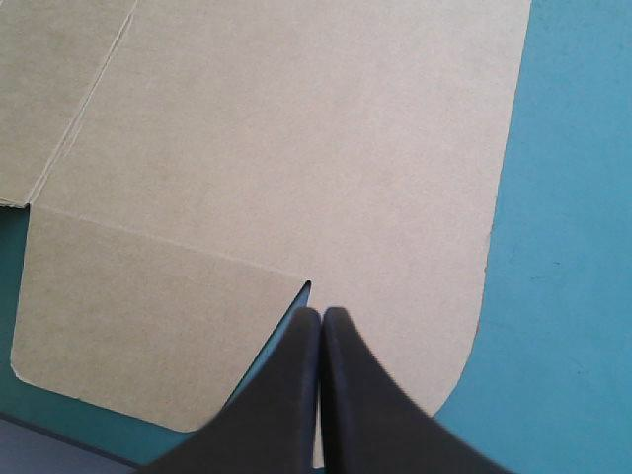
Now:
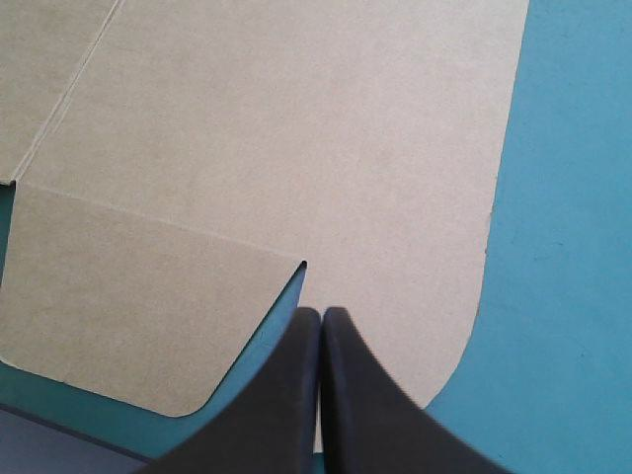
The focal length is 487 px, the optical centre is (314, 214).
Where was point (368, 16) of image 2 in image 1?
[370, 36]
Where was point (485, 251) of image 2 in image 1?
[484, 270]
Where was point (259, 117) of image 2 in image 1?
[264, 138]
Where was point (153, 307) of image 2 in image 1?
[163, 327]
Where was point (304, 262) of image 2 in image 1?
[308, 281]
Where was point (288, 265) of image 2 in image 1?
[293, 284]
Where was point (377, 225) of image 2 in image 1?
[379, 245]
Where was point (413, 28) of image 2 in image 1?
[414, 47]
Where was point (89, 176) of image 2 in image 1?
[100, 198]
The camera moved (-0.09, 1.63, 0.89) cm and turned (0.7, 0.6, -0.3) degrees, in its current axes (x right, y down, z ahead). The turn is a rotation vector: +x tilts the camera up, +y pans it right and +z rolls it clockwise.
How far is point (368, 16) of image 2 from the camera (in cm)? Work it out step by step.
In image 1: (370, 36)
Lens distortion: small
Corrected for the turn = (370, 36) rotated by (-0.7, -0.6, 0.3) degrees = (366, 43)
Disparity in y = 43 − 16 = 27 px
Pixels from centre = 43 − 214 = -171 px
Depth = (focal length × move down − pixels from centre × move ahead) / disparity = (487 × 1.63 − (-171) × 0.89) / 27 = (793.81 − (-152.19)) / 27 = 946 / 27 = 35.0 cm
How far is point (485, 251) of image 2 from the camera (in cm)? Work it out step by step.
In image 1: (484, 270)
Lens distortion: small
Corrected for the turn = (484, 270) rotated by (-0.7, -0.6, 0.3) degrees = (478, 277)
Disparity in y = 277 − 251 = 26 px
Pixels from centre = 277 − 214 = 63 px
Depth = (focal length × move down − pixels from centre × move ahead) / disparity = (487 × 1.63 − 63 × 0.89) / 26 = (793.81 − 56.07) / 26 = 737.74 / 26 = 28.4 cm
